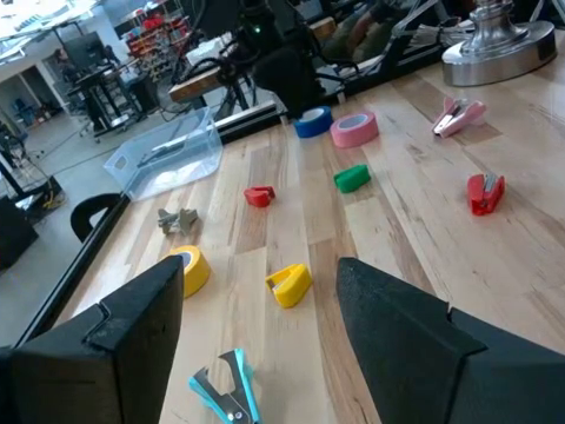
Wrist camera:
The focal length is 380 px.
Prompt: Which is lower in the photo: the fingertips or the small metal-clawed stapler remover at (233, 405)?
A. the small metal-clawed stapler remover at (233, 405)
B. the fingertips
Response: A

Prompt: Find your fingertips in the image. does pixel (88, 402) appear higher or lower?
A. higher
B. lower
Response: B

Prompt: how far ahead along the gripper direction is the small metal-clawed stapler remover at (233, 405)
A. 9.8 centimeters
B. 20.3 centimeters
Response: A

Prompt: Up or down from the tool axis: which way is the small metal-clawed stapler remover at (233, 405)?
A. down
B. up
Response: A

